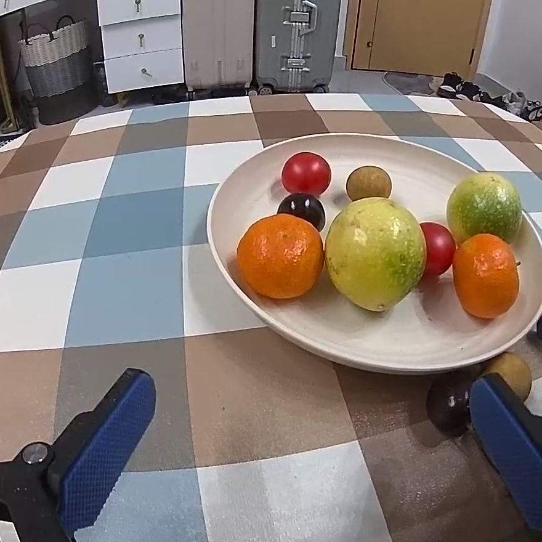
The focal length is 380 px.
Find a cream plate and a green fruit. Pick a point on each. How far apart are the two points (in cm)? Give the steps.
Cream plate: pixel (427, 334), depth ~ 21.6 cm
Green fruit: pixel (376, 242), depth ~ 18.8 cm
Offset in the image plane ~ 6.4 cm
Depth offset = 21.6 - 18.8 = 2.8 cm
Straight-line distance = sqrt(offset in the image plane**2 + depth offset**2) = sqrt(6.4**2 + 2.8**2) = 7.0 cm
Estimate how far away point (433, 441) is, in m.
0.170
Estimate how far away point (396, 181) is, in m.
0.315
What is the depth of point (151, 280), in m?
0.233
